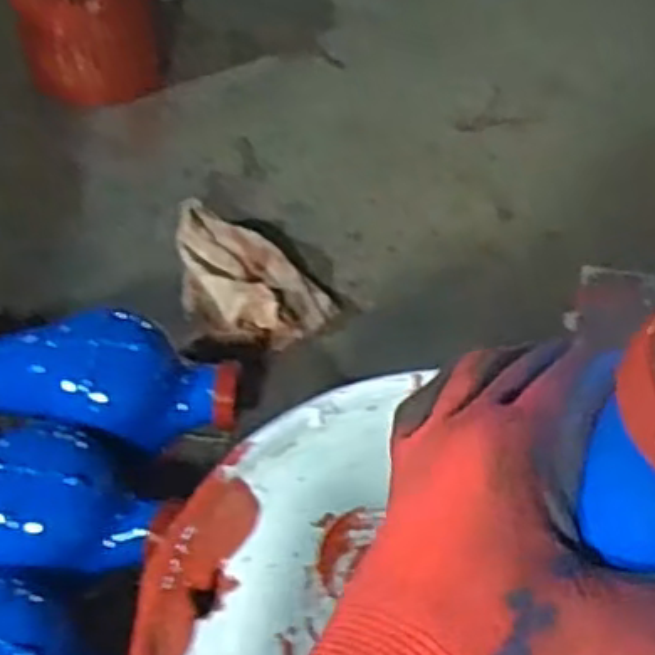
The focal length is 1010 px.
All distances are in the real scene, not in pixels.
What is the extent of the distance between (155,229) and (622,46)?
25.23 inches

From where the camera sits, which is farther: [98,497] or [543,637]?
[98,497]

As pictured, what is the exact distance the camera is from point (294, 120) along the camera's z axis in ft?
3.937

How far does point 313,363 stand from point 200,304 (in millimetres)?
120

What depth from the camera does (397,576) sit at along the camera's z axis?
254mm

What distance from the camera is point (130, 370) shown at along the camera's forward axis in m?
0.824

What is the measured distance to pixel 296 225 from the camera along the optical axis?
42.79 inches

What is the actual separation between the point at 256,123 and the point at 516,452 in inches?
39.06

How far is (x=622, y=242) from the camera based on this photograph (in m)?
1.082

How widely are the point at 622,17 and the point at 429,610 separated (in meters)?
1.221

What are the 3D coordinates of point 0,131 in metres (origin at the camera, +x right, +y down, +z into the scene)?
(-0.376, -0.225, 1.202)

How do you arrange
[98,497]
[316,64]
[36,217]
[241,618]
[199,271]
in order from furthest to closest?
[316,64]
[36,217]
[199,271]
[98,497]
[241,618]

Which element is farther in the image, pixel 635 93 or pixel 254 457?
pixel 635 93

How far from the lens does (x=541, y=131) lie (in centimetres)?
113.7

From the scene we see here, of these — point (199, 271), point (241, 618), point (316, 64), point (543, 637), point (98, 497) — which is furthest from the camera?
point (316, 64)

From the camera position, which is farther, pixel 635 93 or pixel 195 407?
pixel 635 93

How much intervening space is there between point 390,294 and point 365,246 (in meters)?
0.088

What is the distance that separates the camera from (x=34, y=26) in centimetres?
114.8

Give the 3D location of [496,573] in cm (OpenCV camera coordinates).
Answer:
(4.1, 6.0, 24.2)

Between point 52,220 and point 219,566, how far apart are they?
73.1 cm

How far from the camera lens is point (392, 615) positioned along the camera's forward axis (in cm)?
24.4

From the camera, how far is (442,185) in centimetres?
111.6

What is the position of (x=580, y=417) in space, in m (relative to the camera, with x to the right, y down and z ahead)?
(0.066, 0.024, 0.260)
